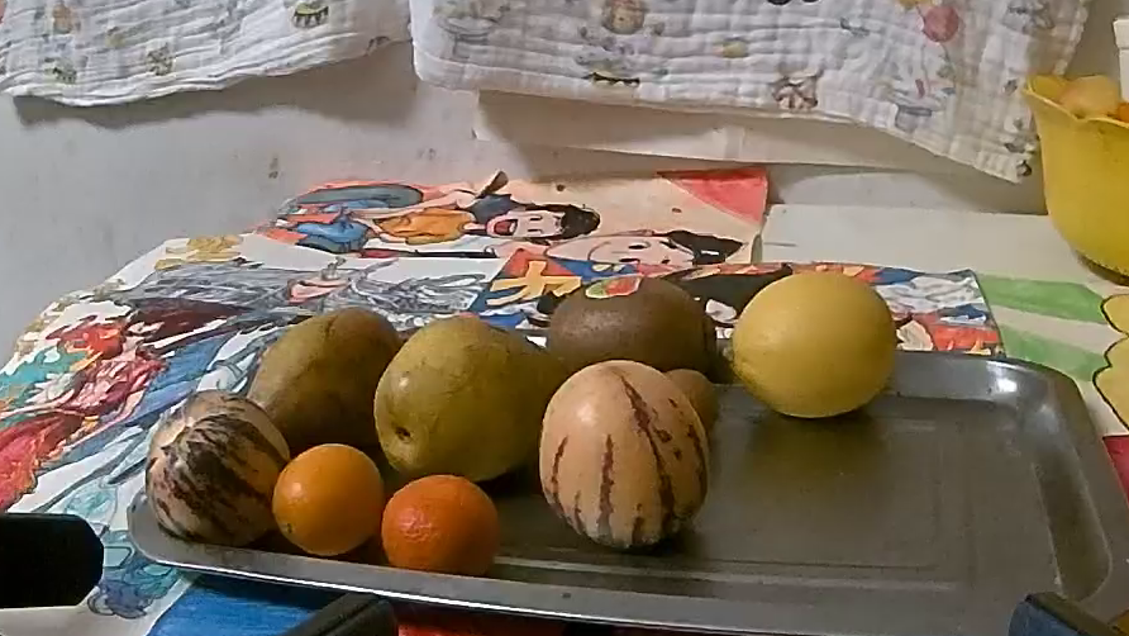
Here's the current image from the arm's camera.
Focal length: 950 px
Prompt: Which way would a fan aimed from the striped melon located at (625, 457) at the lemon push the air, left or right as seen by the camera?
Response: Right.

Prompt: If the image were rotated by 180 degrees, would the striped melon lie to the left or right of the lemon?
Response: Right.

